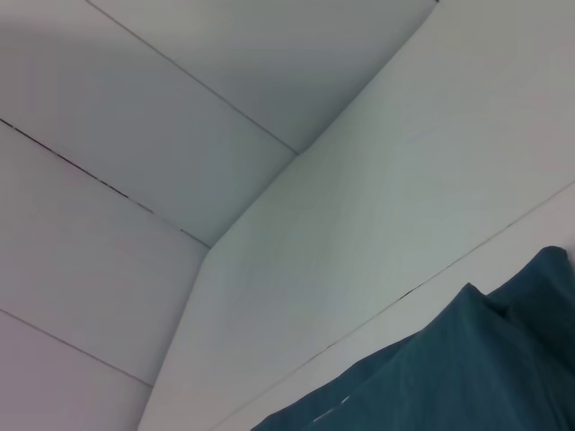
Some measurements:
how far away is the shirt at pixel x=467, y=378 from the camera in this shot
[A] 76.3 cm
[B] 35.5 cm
B

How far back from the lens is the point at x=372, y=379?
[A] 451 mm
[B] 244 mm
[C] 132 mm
A

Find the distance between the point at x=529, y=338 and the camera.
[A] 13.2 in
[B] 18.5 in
A

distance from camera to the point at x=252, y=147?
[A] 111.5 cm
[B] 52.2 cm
A

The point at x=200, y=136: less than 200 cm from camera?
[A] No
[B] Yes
B

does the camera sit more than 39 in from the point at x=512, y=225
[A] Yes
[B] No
B

